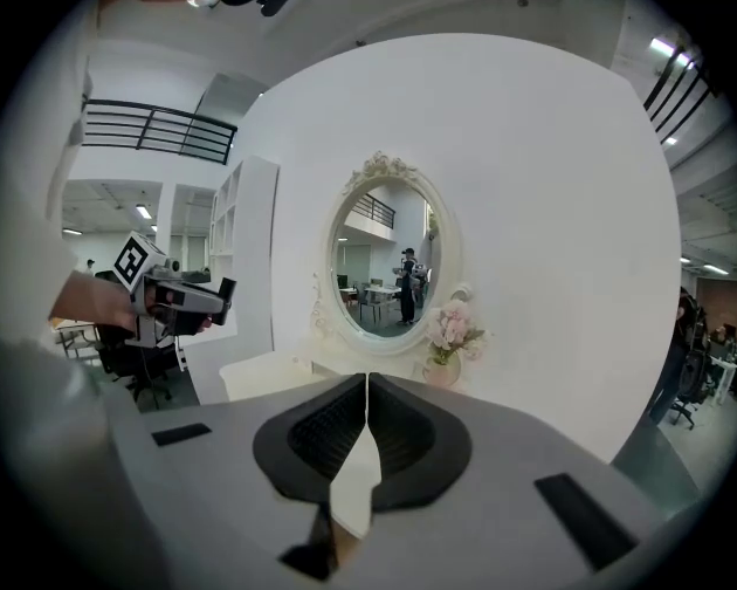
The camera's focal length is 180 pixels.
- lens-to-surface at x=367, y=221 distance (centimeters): 67.9
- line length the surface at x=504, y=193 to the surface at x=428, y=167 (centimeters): 25.0
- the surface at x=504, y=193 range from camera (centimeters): 38.6
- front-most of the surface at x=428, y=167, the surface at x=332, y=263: surface at x=428, y=167
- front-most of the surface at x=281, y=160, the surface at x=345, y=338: surface at x=345, y=338
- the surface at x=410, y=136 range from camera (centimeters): 50.4
